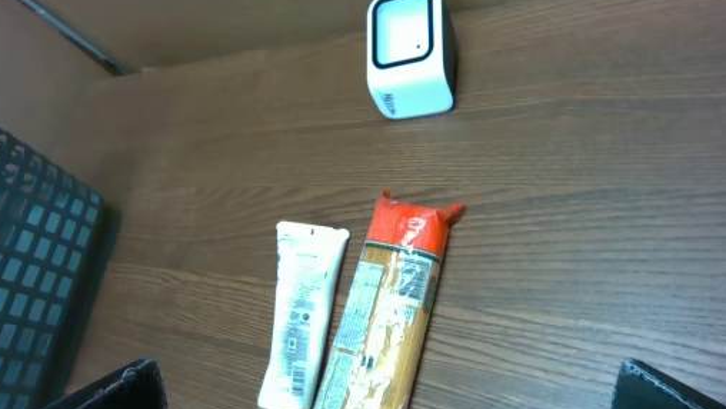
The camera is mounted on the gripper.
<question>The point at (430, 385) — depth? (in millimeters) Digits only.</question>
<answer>394</answer>
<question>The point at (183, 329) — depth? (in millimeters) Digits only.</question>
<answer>561</answer>
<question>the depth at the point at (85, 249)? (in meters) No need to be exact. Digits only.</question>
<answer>0.65</answer>
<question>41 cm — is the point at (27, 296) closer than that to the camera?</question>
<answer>No.</answer>
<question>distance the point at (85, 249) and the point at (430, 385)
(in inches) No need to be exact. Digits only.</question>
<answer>21</answer>
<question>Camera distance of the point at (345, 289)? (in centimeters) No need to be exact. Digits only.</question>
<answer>48</answer>
